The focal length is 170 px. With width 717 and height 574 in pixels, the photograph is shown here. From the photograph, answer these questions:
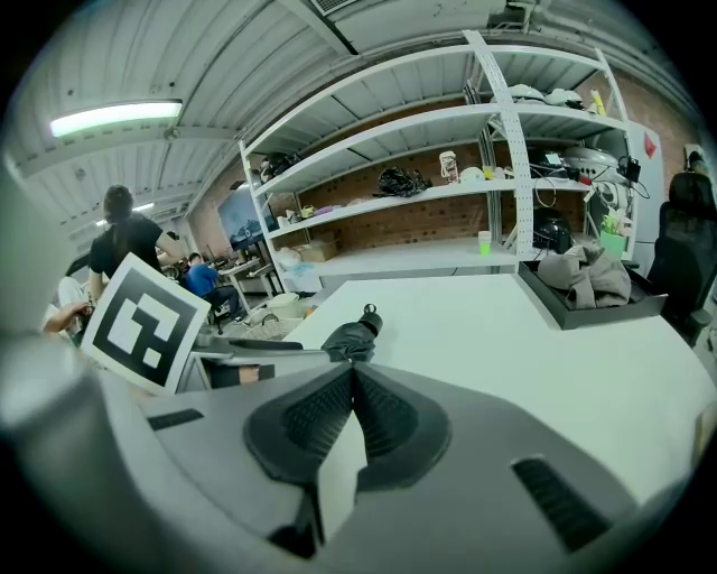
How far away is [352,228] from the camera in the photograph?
1.777m

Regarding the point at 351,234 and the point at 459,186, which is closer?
the point at 459,186

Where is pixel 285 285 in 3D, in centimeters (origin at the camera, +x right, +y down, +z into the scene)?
(-74.0, 3.0, 165.0)

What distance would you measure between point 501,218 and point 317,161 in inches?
58.65

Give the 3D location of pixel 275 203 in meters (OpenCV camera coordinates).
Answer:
(-1.107, -1.062, 2.022)

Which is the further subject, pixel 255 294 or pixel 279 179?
pixel 255 294

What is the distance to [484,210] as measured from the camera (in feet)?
3.849

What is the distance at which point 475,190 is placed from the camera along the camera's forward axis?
2.320ft

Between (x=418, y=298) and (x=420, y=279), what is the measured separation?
3.84 inches

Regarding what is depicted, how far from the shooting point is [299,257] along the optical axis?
1619 millimetres

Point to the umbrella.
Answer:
[353,336]

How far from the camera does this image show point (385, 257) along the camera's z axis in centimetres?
130.8

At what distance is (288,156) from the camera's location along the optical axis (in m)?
1.094

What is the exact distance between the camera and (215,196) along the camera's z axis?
2.539 metres

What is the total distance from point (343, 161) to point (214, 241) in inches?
147.11

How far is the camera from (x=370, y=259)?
1.350m

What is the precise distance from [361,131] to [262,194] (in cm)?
111.1

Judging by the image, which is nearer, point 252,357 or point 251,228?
point 252,357
